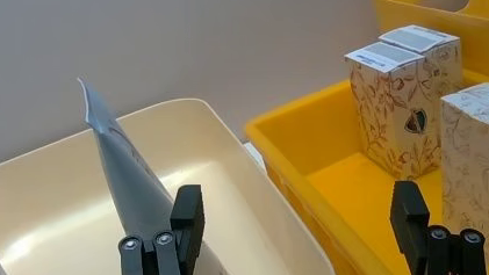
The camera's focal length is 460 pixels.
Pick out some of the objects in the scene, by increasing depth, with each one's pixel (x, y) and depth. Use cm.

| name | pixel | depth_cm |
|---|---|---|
| gray tube | [143, 205] | 18.6 |
| floral cardboard box | [398, 129] | 34.5 |
| floral cardboard box | [440, 71] | 34.9 |

